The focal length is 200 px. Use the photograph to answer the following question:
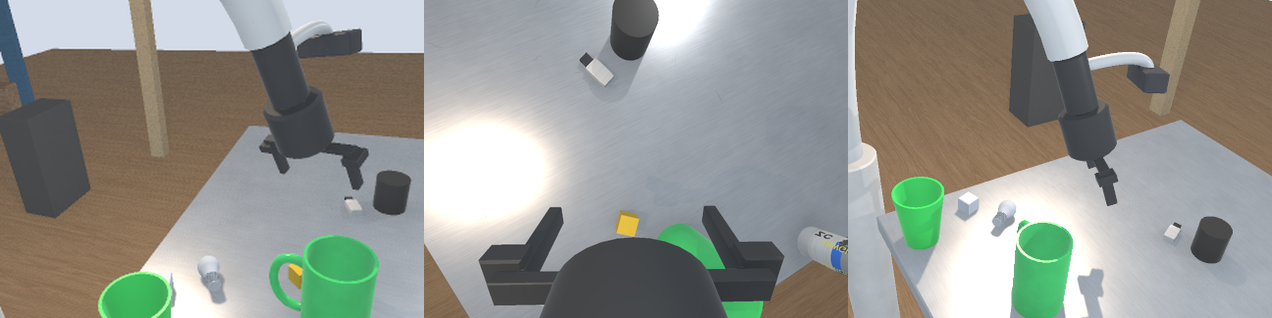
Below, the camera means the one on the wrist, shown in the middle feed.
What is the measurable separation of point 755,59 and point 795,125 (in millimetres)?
112

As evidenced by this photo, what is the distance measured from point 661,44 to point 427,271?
3.894 feet

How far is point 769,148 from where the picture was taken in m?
0.289

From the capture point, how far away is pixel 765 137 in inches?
11.35

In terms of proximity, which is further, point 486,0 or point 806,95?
point 806,95

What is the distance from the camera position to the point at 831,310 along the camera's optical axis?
3.787 feet

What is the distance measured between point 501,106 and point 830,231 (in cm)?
48.4

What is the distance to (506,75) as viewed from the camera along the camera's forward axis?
0.755 feet

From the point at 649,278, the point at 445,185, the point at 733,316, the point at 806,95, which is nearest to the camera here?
the point at 649,278

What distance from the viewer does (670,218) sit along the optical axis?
26.6 centimetres

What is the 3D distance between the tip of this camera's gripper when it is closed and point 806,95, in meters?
0.329

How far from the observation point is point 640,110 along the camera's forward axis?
25.7 centimetres

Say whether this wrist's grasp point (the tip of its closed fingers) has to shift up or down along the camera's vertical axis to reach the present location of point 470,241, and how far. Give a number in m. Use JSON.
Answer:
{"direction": "down", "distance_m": 0.056}

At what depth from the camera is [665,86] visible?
26.2 cm

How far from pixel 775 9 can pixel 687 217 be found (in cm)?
31.8

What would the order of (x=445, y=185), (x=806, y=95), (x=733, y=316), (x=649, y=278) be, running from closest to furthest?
(x=649, y=278), (x=733, y=316), (x=445, y=185), (x=806, y=95)

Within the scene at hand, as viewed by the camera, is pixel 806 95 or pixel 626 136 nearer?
pixel 626 136

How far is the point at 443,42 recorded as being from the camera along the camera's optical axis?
219 mm

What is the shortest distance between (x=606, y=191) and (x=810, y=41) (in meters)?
0.363

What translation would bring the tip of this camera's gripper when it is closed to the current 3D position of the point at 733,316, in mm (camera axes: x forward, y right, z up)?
(55, 91, -108)

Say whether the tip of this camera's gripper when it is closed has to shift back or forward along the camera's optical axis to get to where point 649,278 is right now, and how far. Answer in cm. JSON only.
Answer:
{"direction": "back", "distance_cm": 7.8}

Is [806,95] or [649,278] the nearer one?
[649,278]

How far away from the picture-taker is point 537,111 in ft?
0.775

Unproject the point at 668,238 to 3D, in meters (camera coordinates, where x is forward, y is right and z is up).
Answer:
(0.241, 0.039, -0.094)

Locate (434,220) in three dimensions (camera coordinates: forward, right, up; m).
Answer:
(0.220, -0.218, -0.066)

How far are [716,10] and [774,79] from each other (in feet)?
0.408

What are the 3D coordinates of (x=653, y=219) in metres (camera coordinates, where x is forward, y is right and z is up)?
(0.262, 0.023, -0.078)
